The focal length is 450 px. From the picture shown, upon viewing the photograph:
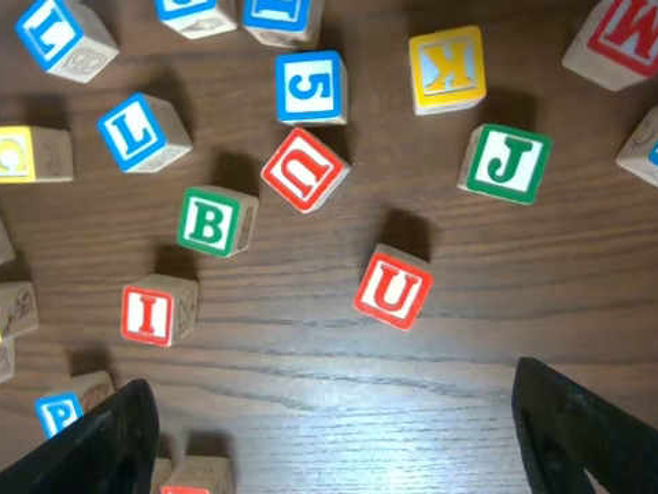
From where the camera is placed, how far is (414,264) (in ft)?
0.714

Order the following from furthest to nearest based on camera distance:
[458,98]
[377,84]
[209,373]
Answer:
[209,373], [377,84], [458,98]

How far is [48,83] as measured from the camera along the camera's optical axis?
257 mm

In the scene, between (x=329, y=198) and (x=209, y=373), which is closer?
(x=329, y=198)

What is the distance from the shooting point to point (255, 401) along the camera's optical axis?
26.6 centimetres

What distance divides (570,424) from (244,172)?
0.205 metres

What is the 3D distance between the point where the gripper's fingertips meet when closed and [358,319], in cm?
15.4

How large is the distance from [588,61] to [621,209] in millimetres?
73

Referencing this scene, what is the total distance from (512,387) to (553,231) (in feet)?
0.282

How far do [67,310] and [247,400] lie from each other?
0.421ft

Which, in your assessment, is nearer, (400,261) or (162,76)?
(400,261)

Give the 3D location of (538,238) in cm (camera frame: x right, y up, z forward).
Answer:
(10.5, 0.5, 22.6)

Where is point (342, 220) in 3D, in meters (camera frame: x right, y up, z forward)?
(0.007, 0.014, 0.241)

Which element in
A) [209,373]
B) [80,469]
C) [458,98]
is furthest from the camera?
[209,373]

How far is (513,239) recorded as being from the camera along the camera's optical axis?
0.228 meters

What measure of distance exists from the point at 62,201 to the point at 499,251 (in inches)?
10.06

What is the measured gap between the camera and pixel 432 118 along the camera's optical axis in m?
0.225

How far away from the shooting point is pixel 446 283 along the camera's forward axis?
237mm

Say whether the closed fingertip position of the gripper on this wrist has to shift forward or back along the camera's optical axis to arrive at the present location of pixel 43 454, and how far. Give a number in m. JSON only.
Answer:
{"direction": "back", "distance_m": 0.030}

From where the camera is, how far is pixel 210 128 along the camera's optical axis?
245mm

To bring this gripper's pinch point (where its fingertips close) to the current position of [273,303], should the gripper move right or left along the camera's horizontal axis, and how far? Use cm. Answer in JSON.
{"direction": "left", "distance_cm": 3.0}

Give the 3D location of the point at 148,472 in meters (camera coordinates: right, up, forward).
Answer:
(-0.037, -0.046, 0.090)

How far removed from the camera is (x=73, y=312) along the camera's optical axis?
10.95 inches

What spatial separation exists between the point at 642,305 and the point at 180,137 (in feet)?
0.825

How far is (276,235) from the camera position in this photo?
24.8cm

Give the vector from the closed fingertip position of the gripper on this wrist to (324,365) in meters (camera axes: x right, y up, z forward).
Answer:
(-0.001, -0.034, 0.160)

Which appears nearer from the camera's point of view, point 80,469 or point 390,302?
point 80,469
